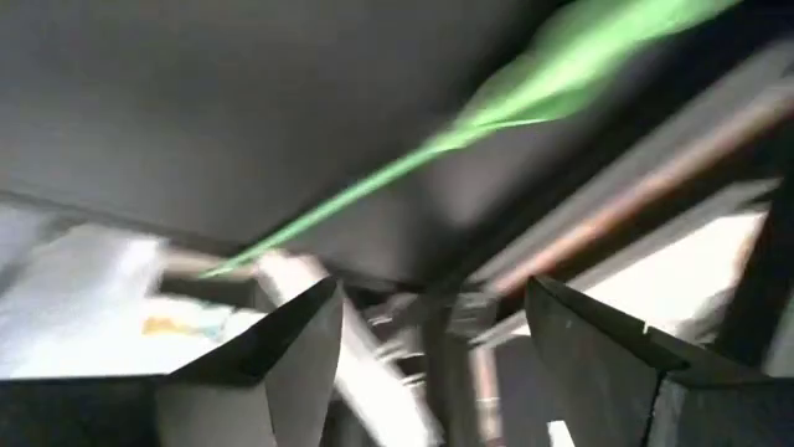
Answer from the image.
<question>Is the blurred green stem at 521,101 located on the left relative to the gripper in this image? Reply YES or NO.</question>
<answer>NO</answer>
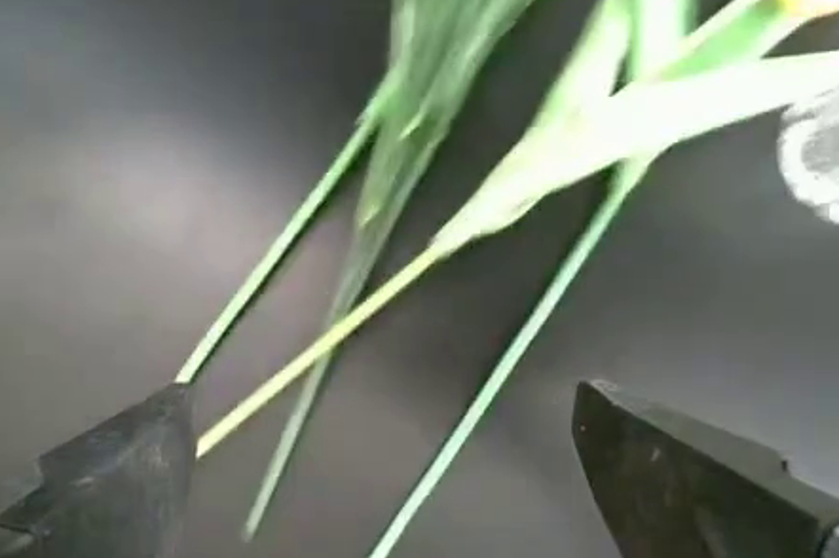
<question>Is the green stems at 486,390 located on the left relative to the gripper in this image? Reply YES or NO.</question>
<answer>NO</answer>
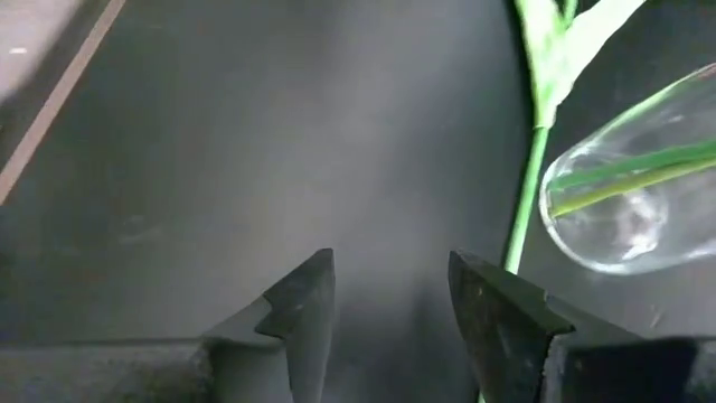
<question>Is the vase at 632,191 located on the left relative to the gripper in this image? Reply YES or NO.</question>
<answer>NO</answer>
